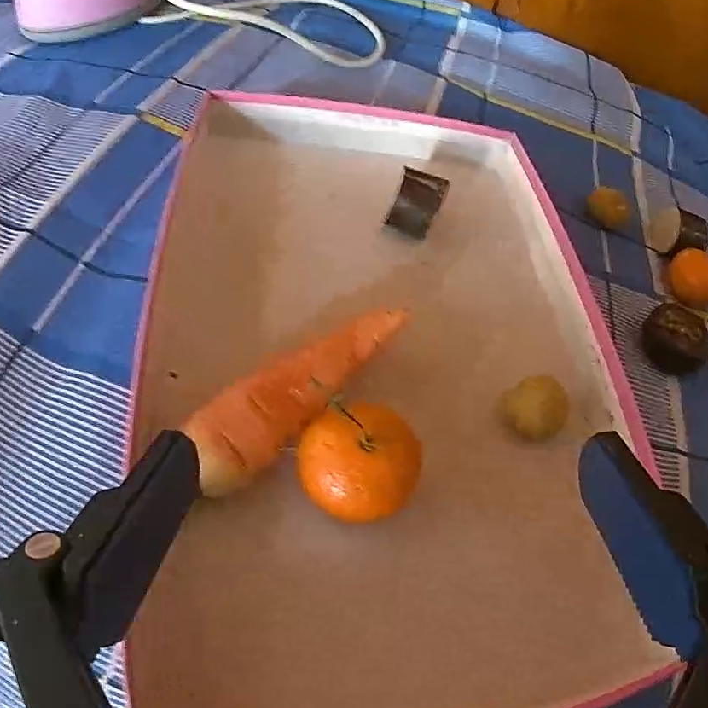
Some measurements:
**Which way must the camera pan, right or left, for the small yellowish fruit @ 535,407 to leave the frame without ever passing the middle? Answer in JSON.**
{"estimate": "left"}

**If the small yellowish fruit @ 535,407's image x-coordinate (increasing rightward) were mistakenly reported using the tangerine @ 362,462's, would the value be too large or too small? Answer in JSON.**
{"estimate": "too small"}

